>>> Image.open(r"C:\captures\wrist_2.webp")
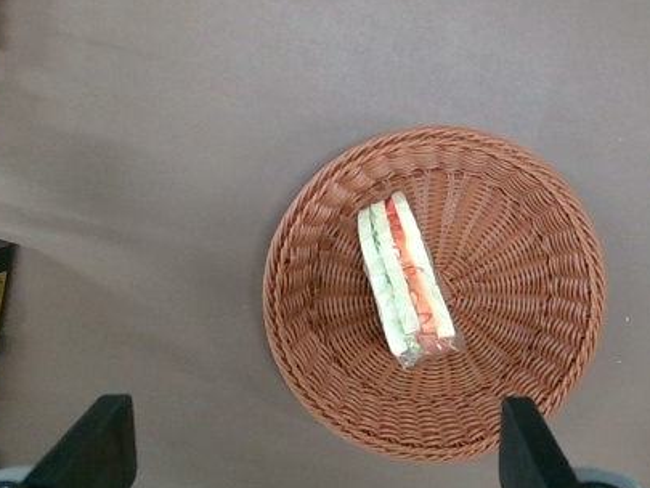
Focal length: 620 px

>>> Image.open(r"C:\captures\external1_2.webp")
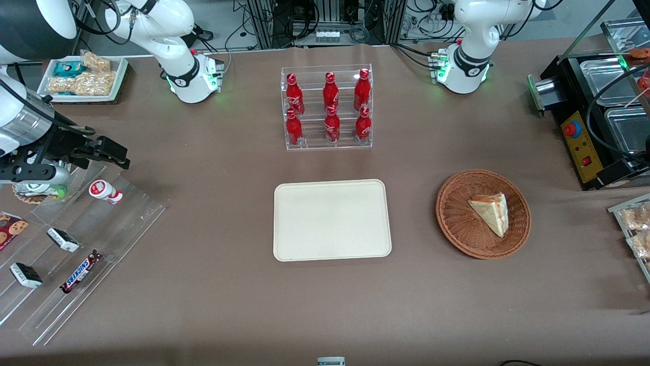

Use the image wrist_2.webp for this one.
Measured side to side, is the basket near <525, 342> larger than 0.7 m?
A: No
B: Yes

A

